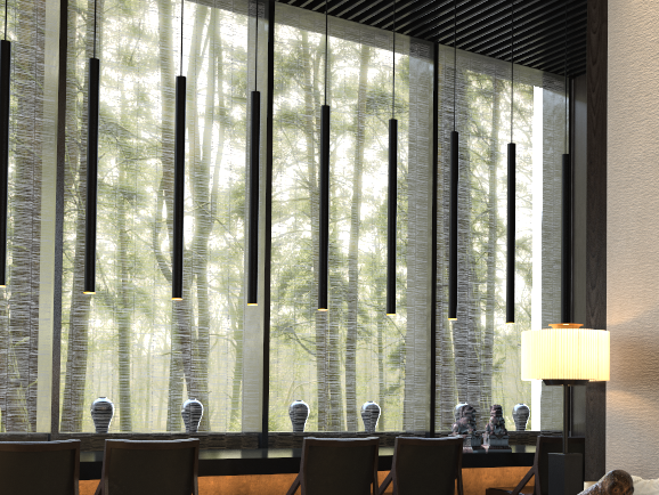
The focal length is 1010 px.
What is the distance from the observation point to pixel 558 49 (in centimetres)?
847

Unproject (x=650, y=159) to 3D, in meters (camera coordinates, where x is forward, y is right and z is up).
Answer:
(4.36, 1.38, 0.38)

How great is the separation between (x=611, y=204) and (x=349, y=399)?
18.6 metres

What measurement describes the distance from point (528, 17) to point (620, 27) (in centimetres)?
336

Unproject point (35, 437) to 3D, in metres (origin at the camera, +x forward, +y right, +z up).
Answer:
(6.43, -1.87, -1.21)

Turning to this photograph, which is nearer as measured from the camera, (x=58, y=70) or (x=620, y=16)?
(x=620, y=16)

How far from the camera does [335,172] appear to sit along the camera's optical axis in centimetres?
2330

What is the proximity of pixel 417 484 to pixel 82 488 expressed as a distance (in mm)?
1802

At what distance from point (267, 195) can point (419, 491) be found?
2774 mm

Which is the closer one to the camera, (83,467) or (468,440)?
(83,467)

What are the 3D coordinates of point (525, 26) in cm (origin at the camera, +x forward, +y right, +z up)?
(806, 152, 170)

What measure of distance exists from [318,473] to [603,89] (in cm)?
235

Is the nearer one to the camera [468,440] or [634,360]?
[634,360]

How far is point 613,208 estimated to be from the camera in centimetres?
451

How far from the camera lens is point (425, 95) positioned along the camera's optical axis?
8.44m

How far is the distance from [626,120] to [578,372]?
46.5 inches

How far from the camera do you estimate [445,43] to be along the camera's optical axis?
8.42 metres

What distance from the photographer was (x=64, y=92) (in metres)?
6.78

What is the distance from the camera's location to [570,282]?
29.2 feet

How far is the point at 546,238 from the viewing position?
9180mm

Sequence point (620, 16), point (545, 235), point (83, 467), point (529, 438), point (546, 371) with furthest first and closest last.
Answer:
point (545, 235)
point (529, 438)
point (83, 467)
point (620, 16)
point (546, 371)

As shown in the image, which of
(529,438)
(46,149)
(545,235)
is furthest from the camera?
(545,235)

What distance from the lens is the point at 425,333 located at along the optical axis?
8.10 meters
